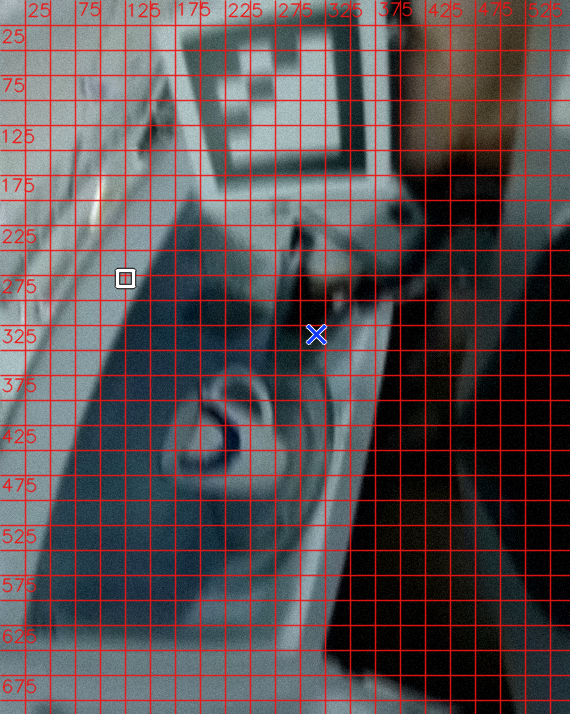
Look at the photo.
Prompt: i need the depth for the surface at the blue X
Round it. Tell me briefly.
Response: It's about 0.20 meters away.

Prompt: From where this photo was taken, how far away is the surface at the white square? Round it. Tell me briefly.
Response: That's 0.18 meters.

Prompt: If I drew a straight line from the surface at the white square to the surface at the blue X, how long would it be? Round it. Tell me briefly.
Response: 0.11 meters or so.

